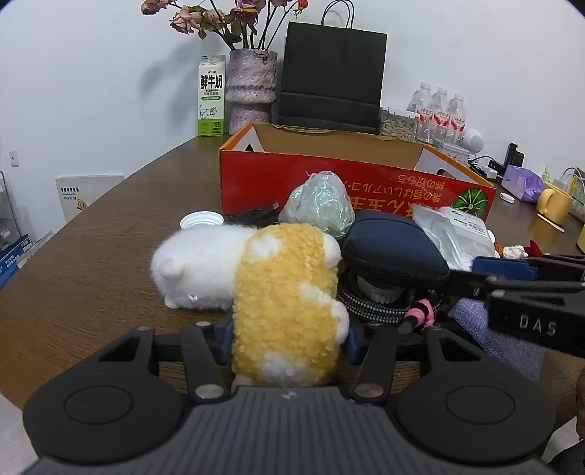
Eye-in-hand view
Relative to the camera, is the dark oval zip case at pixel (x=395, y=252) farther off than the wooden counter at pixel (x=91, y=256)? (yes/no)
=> No
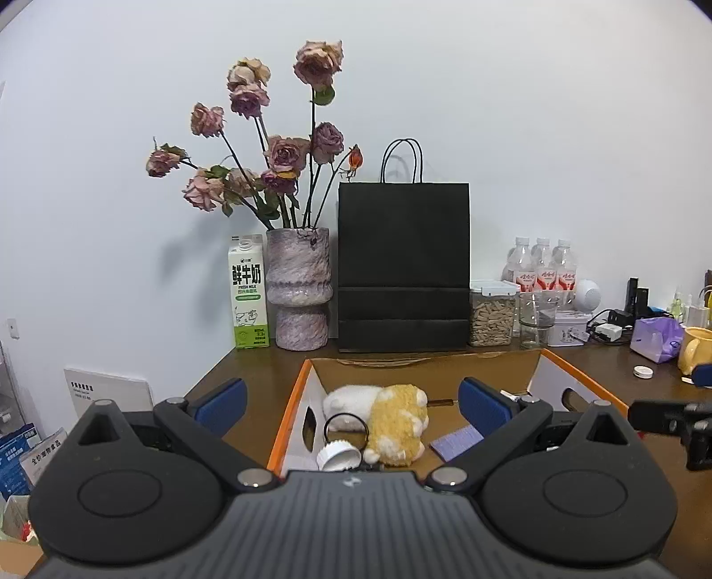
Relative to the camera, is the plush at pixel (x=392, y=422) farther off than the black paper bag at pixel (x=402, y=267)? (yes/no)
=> No
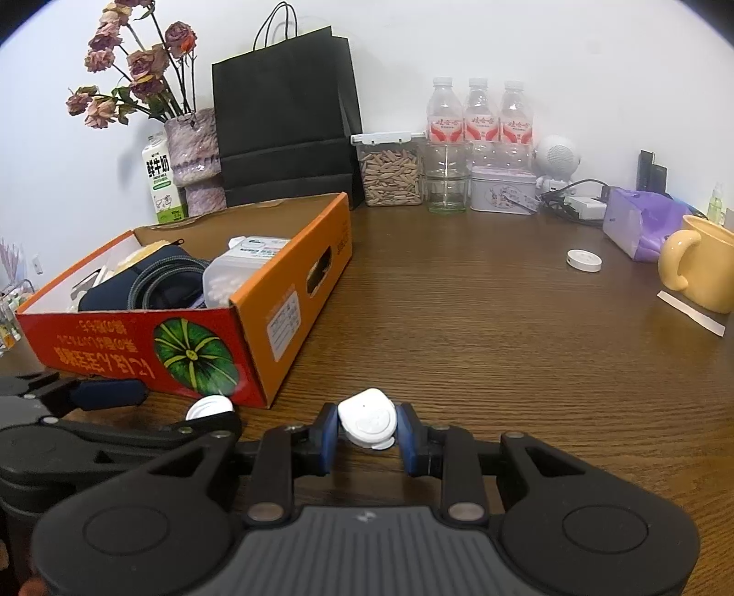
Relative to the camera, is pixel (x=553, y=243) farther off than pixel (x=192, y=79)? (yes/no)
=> No
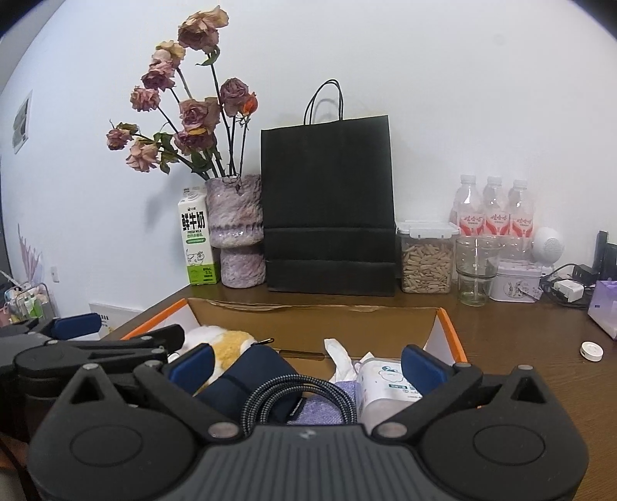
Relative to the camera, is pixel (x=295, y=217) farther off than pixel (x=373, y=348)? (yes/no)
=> Yes
